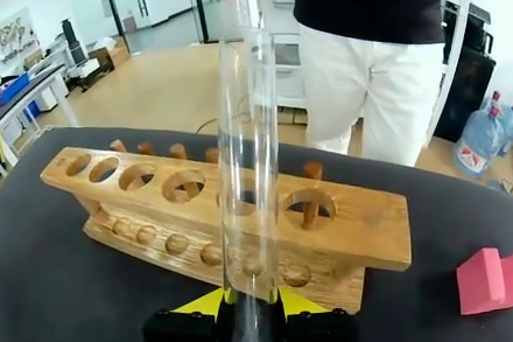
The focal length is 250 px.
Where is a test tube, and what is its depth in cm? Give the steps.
Location: (248, 144)
Edges: (222, 231), (275, 231)
Apparent size = 275 - 222 = 53 px
Actual size ≈ 2.0 cm
Distance = focal length * actual size / apparent size = 250 * 2.0 / 53 = 9.4 cm
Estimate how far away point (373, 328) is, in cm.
13.7
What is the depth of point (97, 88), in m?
2.440
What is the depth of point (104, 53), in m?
2.527
